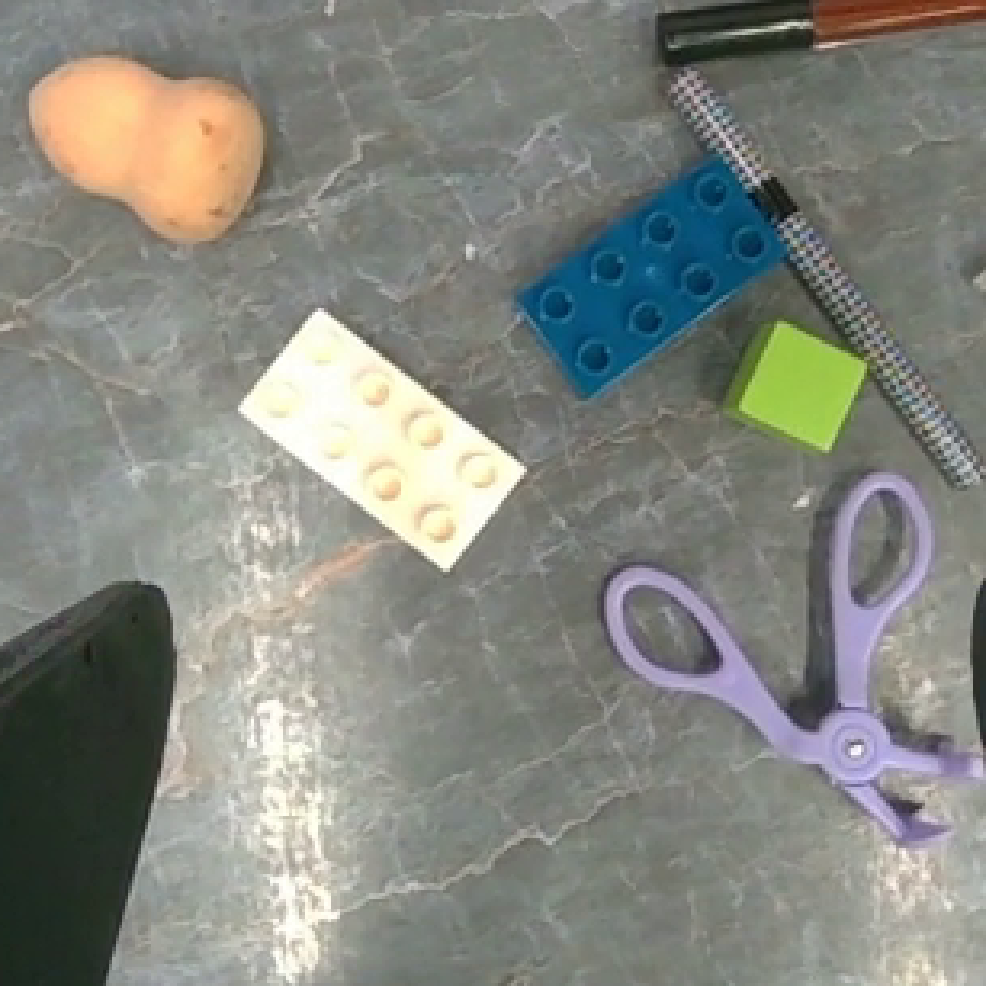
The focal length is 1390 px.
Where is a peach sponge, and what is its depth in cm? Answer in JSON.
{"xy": [146, 146], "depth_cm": 31.4}
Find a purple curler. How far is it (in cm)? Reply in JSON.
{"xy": [852, 746], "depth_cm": 34.3}
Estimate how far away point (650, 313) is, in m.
0.346
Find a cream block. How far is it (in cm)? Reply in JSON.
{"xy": [377, 444], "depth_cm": 33.4}
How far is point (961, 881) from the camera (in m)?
0.361
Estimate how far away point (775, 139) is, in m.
0.360
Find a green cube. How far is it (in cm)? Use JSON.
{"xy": [798, 383], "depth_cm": 33.5}
